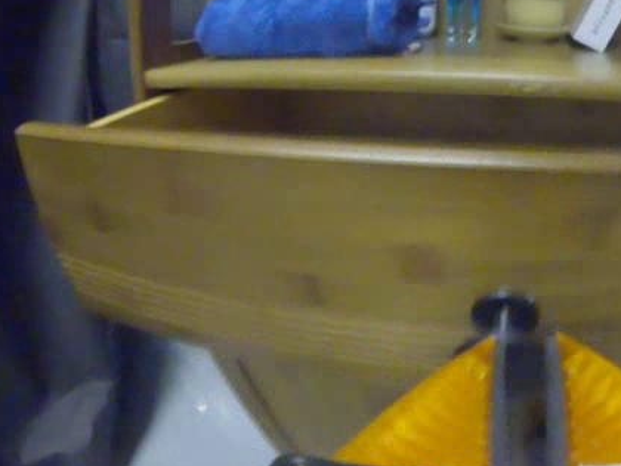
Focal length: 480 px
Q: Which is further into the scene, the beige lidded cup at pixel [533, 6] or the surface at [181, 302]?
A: the beige lidded cup at pixel [533, 6]
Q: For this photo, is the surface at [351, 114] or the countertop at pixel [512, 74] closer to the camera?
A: the countertop at pixel [512, 74]
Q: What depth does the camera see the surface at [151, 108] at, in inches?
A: 12.4 inches
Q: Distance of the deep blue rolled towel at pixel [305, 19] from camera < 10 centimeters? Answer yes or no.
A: no
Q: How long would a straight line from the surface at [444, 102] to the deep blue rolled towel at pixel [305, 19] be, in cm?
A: 13.2 centimeters
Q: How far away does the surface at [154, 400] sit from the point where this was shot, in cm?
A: 73.9 centimeters
